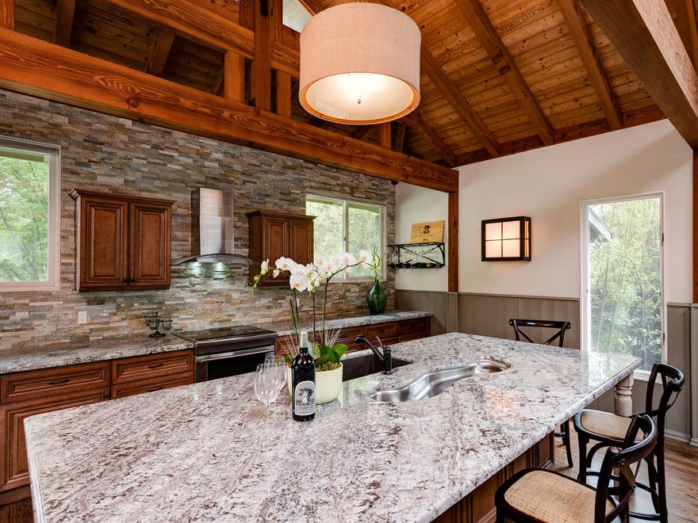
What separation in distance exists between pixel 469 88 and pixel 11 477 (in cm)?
500

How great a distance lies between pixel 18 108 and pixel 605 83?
16.0 ft

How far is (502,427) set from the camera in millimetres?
1414

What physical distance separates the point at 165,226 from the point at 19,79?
4.91ft

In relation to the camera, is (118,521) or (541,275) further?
(541,275)

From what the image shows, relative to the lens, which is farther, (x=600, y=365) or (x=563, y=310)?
(x=563, y=310)

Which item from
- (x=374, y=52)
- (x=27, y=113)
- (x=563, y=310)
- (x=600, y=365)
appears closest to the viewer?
(x=374, y=52)

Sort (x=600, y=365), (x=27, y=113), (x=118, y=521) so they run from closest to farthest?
(x=118, y=521), (x=600, y=365), (x=27, y=113)

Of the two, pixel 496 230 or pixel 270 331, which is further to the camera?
pixel 496 230

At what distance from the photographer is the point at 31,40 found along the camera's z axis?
216 cm

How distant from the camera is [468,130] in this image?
15.5 feet

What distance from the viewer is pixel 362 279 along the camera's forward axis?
5.50 m

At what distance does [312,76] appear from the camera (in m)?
1.56

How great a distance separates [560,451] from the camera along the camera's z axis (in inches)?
122

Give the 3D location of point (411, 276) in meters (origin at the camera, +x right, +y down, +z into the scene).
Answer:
(0.92, 0.22, 5.75)

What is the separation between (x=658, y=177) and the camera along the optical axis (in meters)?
3.54

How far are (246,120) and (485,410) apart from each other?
8.33ft

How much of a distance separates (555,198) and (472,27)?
6.44ft

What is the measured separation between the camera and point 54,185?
3223mm

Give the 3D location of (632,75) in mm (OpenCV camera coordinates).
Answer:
(2534, -1662, 3480)

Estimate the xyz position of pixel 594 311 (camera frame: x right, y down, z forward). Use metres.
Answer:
(2.50, 0.50, 3.97)

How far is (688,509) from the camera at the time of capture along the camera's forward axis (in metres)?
2.38

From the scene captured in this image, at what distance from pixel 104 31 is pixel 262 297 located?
9.24 ft
